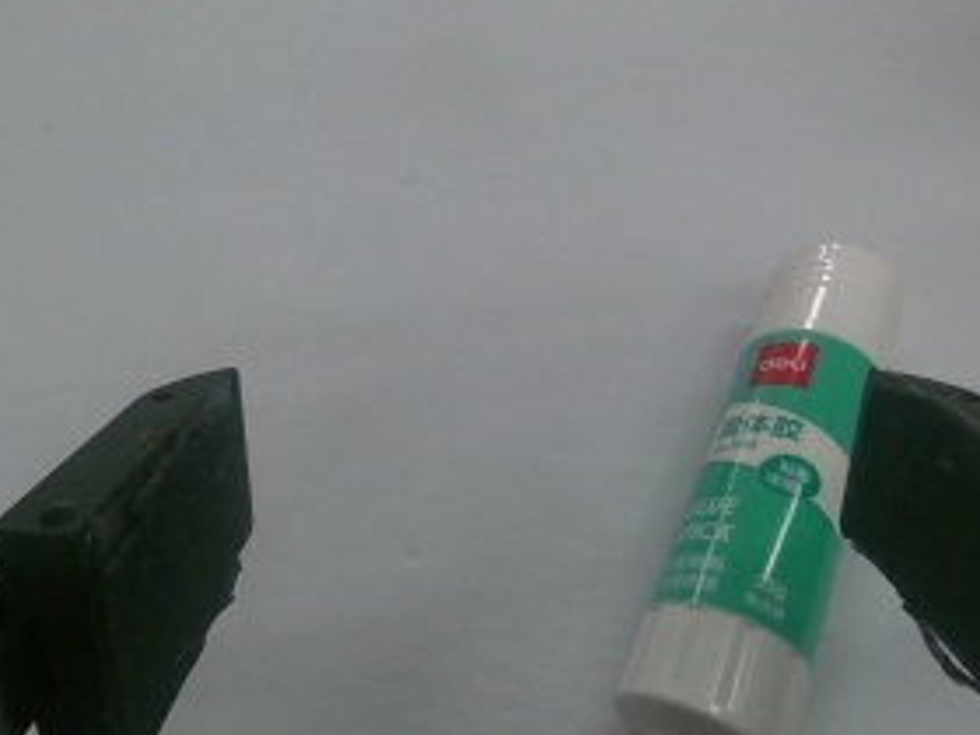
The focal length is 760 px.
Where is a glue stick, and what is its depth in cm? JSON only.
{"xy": [712, 694], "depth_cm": 10.0}
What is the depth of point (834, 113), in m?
0.210
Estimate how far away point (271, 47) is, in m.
0.234
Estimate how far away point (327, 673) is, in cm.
12.5
